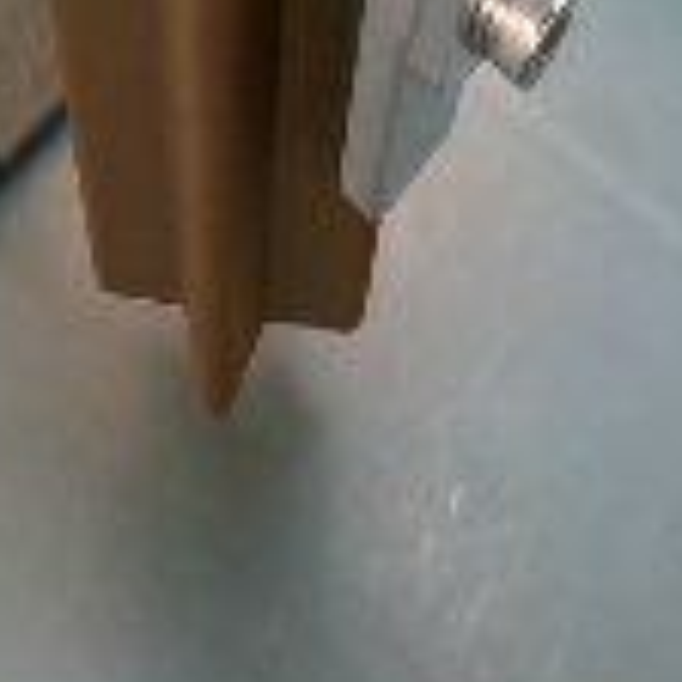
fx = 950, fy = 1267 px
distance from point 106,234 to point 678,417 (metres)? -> approximately 0.130 m
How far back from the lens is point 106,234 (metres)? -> approximately 0.160 m
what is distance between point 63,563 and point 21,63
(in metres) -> approximately 0.098 m
